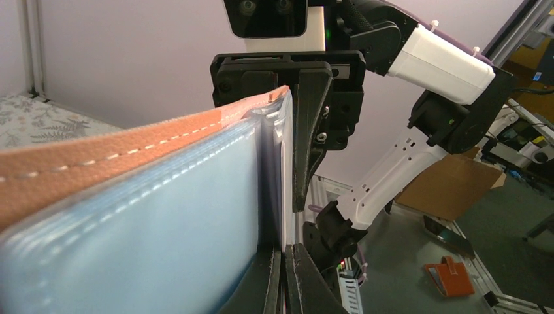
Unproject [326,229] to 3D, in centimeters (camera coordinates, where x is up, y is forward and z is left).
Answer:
(-13.6, 52.7, -9.1)

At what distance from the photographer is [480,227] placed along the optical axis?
2.662 metres

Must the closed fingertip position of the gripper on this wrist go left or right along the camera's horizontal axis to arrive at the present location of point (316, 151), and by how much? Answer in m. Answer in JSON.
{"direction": "right", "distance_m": 0.024}

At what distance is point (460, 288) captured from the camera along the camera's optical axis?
26.32 inches

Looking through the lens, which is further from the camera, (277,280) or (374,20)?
(374,20)

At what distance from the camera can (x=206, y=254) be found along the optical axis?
69 mm

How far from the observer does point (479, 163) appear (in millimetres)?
822

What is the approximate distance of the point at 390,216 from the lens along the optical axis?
83.7 centimetres

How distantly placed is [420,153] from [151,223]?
1.488 feet

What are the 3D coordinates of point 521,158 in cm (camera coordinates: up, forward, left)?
(-0.6, 72.1, -62.6)

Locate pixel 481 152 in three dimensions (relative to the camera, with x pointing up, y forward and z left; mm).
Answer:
(10, 783, -570)

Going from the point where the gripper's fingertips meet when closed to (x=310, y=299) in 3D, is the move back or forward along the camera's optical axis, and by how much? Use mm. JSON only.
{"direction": "back", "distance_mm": 37}

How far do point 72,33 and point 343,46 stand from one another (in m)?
0.705

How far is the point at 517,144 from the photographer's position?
729 millimetres

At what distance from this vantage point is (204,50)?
0.675 m

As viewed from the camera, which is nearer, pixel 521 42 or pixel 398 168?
pixel 398 168

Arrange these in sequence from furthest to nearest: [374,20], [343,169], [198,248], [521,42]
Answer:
[343,169]
[521,42]
[374,20]
[198,248]

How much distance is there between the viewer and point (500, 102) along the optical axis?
0.374m

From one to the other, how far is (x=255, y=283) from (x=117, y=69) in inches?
31.11

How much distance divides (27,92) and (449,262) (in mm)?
1144

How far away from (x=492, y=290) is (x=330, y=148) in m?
0.821

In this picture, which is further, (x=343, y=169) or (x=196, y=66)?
(x=343, y=169)

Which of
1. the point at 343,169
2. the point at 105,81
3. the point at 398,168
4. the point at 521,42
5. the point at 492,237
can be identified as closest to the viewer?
the point at 398,168

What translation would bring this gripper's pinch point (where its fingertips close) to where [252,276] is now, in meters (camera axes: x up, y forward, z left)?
(0.005, -0.027, 0.008)

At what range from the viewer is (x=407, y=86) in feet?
2.334

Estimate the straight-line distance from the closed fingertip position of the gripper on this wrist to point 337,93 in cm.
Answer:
12.3

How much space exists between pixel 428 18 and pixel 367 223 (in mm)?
464
